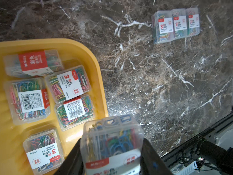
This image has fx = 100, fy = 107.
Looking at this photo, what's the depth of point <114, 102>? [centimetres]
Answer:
24.7 centimetres.
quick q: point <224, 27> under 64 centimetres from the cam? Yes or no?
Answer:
Yes.
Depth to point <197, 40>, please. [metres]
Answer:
0.345 metres.
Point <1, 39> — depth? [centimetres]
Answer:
15.6 centimetres.
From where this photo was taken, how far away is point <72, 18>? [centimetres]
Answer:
19.4 centimetres.
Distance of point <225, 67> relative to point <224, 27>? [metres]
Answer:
0.148 metres.
